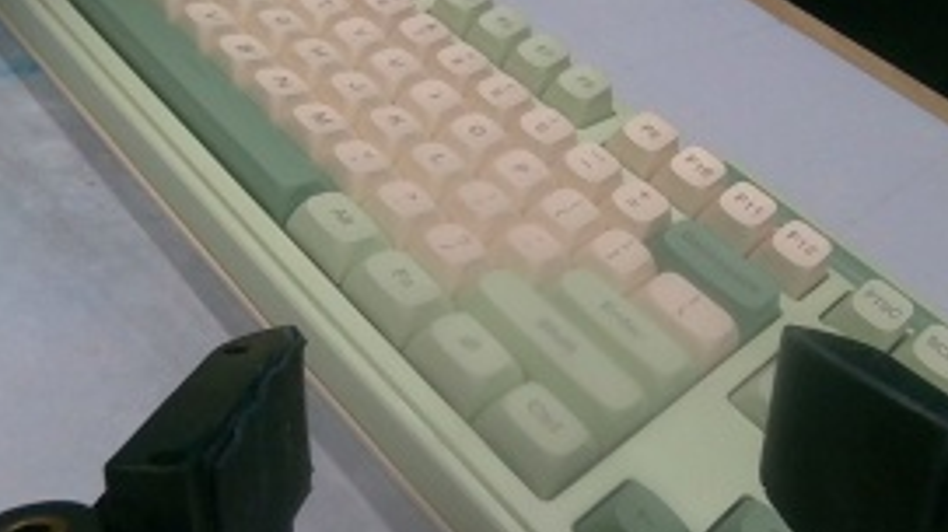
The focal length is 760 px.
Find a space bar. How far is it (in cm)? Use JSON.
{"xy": [218, 113], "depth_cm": 20.0}
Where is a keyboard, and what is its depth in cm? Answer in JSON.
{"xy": [543, 278], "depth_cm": 18.9}
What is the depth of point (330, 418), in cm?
18.0
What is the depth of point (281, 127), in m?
0.208
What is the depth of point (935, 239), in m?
0.312
